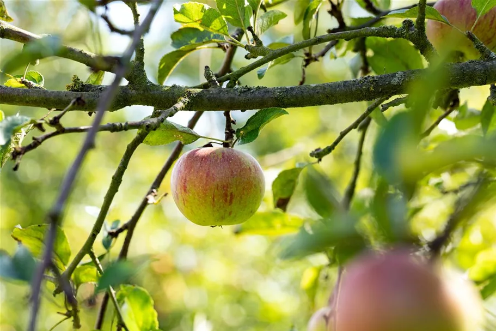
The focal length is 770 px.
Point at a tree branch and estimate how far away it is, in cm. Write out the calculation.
Pixel: (355, 169)
Opposite edges: (344, 209), (368, 118)
Apparent size = √((368 − 344)² + (209 − 118)²) = 94 px
True size ≈ 8.9 cm
Distance = focal length × true size ÷ apparent size = 770 × 8.9 ÷ 94 = 72.9 cm
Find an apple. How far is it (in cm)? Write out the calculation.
Pixel: (218, 185)
Opposite edges: (171, 183), (264, 188)
Apparent size = √((264 − 171)² + (188 − 183)²) = 93 px
True size ≈ 7.4 cm
Distance = focal length × true size ÷ apparent size = 770 × 7.4 ÷ 93 = 61.3 cm
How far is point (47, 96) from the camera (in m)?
0.521
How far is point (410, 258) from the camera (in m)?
0.398
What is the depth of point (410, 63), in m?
0.689
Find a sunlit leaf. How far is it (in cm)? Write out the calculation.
Pixel: (270, 224)
Opposite edges: (236, 228), (303, 221)
Apparent size = √((303 − 236)² + (228 − 221)²) = 67 px
True size ≈ 6.5 cm
Distance = focal length × true size ÷ apparent size = 770 × 6.5 ÷ 67 = 74.7 cm
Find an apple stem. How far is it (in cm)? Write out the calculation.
Pixel: (228, 129)
Opposite edges: (228, 110), (228, 147)
Apparent size = 147 − 110 = 37 px
True size ≈ 3.0 cm
Distance = focal length × true size ÷ apparent size = 770 × 3.0 ÷ 37 = 62.4 cm
